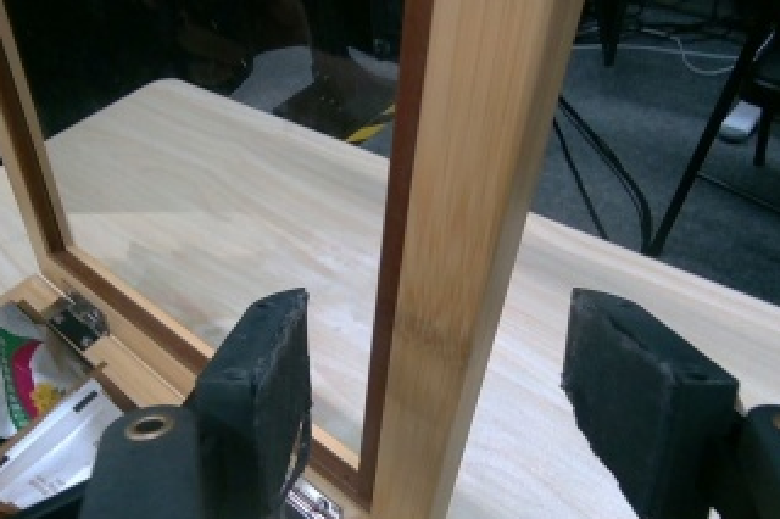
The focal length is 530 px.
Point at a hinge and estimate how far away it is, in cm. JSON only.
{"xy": [79, 322], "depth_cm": 23.6}
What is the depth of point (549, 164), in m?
1.374
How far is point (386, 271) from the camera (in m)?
0.107
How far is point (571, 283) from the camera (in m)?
0.315
